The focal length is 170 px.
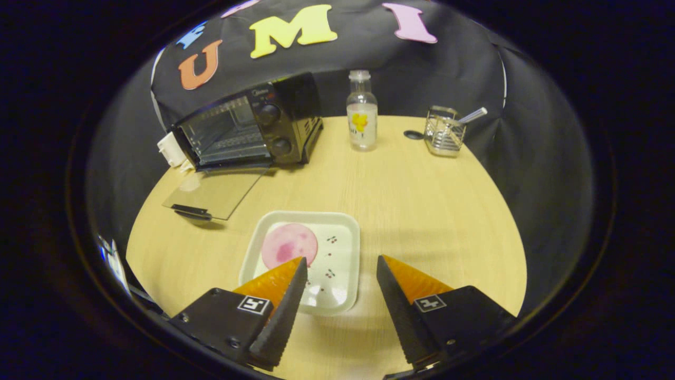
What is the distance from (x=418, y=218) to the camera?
0.700 feet

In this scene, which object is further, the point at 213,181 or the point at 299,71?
the point at 299,71

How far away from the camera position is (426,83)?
43.6 cm

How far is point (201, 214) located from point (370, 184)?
28.9 centimetres

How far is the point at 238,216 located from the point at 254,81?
0.601 metres

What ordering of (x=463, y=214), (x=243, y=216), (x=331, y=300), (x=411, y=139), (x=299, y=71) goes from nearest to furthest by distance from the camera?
(x=331, y=300)
(x=463, y=214)
(x=243, y=216)
(x=411, y=139)
(x=299, y=71)

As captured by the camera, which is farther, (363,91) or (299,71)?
(299,71)

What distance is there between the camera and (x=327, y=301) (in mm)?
146

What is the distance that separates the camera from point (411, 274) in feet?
0.334

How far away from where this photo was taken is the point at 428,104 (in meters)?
0.508

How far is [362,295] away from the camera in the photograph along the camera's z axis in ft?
0.487

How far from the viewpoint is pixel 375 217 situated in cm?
22.4

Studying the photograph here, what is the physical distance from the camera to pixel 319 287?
0.523 ft

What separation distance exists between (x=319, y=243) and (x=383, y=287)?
0.353 feet

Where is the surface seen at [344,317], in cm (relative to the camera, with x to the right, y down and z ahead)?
(0.7, 14.7, 13.0)

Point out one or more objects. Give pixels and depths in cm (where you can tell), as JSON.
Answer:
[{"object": "pink round slice", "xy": [289, 245], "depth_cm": 19.9}, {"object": "bottle", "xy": [362, 112], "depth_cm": 28.2}, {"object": "white tray", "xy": [345, 232], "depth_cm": 21.0}, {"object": "oven", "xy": [248, 130], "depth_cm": 41.1}, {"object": "open door", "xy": [213, 192], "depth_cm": 30.7}, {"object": "wire holder", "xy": [444, 132]}]

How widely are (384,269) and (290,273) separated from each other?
7.5 cm

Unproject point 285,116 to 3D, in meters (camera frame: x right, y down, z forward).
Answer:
(-0.086, -0.143, 0.236)
